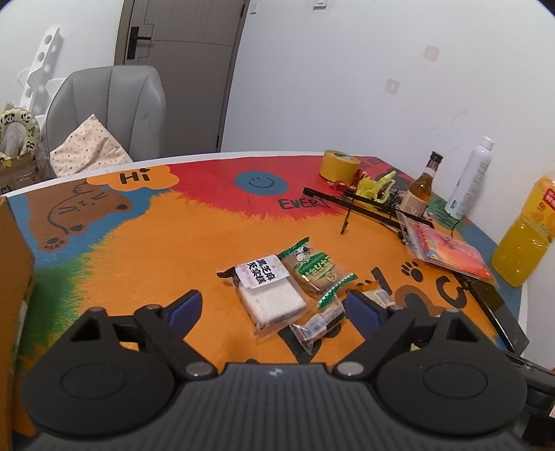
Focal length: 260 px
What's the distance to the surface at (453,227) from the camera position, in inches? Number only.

21

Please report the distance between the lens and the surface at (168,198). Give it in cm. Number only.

36

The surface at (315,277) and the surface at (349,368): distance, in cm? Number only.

21

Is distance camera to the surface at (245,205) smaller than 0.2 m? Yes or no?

No

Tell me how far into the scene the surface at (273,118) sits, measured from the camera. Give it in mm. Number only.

1366

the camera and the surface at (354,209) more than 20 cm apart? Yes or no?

Yes

